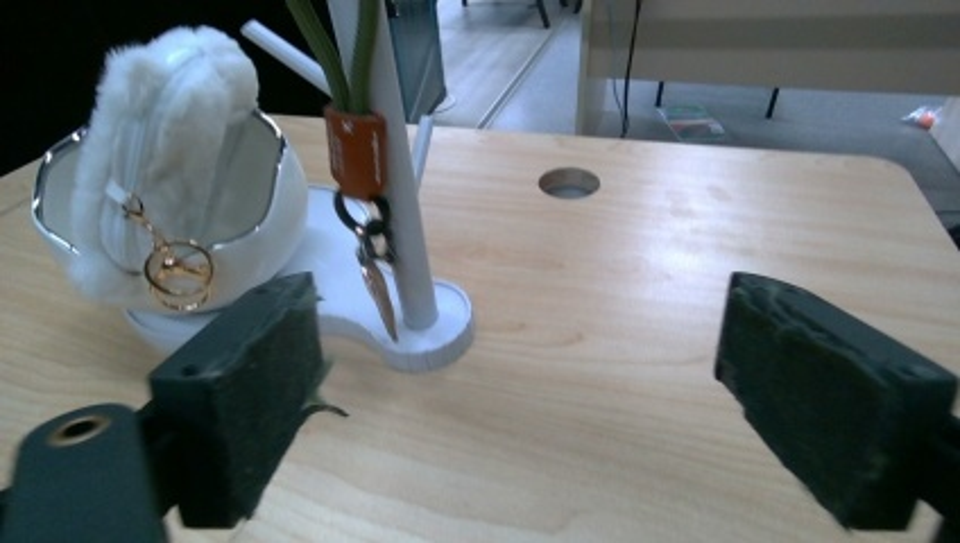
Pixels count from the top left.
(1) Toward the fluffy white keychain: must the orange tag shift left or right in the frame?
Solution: left
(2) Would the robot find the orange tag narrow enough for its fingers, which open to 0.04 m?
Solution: Yes.
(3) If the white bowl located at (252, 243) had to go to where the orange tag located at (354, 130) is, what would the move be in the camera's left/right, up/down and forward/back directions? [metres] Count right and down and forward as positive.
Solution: 0.07, -0.04, -0.07
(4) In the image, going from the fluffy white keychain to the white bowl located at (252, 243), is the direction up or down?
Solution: down
